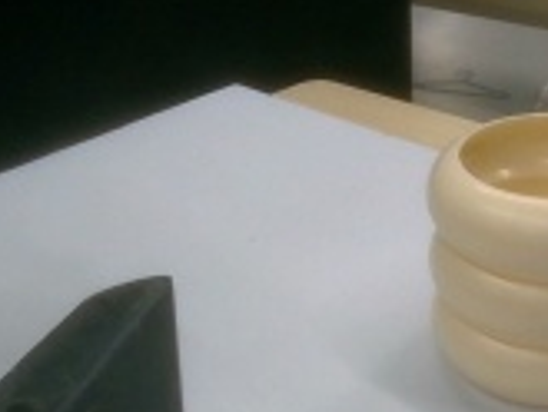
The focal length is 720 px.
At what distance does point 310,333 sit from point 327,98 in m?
0.38

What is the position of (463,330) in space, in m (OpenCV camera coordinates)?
(0.082, 0.054, 0.301)

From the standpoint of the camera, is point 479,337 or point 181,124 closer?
point 479,337

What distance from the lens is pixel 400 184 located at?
486mm

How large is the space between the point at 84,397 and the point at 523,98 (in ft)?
7.83

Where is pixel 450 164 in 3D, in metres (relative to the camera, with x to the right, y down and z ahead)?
(0.072, -0.017, 0.289)

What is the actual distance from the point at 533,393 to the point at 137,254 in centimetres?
25.7

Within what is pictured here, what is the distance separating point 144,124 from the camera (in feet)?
2.10

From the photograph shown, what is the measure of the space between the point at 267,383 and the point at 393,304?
0.08 metres

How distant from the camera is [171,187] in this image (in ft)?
1.73

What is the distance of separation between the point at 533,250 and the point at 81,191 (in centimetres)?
36.9

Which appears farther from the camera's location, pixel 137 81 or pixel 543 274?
pixel 137 81

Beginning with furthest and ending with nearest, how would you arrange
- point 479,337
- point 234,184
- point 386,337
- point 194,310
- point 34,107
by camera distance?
point 34,107
point 234,184
point 194,310
point 386,337
point 479,337

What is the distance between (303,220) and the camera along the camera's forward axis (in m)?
0.46

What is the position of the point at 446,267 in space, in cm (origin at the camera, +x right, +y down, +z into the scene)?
(7.3, 2.6, 29.6)

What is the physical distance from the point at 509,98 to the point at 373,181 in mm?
1964

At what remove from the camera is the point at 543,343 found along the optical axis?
271 millimetres

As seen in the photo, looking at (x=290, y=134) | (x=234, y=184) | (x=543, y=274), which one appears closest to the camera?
(x=543, y=274)

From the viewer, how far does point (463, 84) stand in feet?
7.97

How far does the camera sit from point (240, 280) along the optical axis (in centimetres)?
41.3

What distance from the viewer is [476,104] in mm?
2283

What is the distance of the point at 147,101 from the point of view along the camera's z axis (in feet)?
4.88
